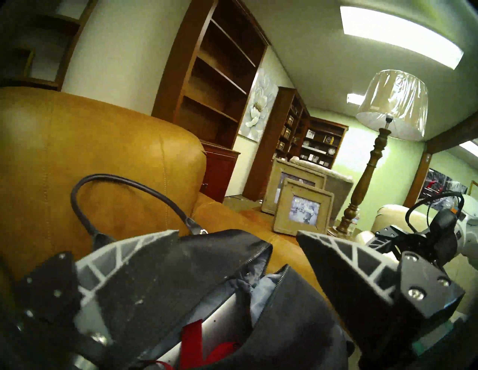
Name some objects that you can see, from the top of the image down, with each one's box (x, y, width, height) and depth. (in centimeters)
brown wooden bookcase: [151, 0, 119, 202], 167.9 cm
white flower painting: [238, 68, 40, 74], 276.3 cm
table lamp: [328, 70, 100, 169], 67.9 cm
brown wooden bookcase: [243, 87, 67, 114], 352.2 cm
brown wooden bookcase: [294, 117, 54, 52], 425.3 cm
beige armchair: [290, 156, 64, 69], 180.9 cm
wooden picture frame: [261, 158, 65, 57], 108.7 cm
wooden picture frame: [273, 178, 61, 58], 87.2 cm

